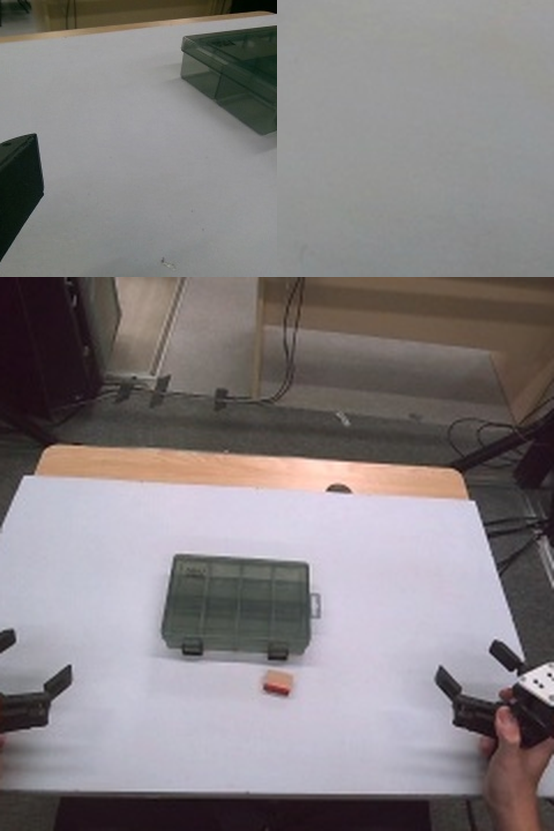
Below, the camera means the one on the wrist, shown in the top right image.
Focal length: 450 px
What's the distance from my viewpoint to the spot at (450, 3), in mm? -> about 332 millimetres
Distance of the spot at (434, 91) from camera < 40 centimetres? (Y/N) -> Y
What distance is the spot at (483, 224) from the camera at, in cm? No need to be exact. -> about 18 centimetres
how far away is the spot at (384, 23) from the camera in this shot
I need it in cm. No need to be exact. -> about 31 centimetres
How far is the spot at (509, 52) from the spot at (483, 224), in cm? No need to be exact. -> about 13 centimetres
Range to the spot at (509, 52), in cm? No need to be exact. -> about 27 centimetres
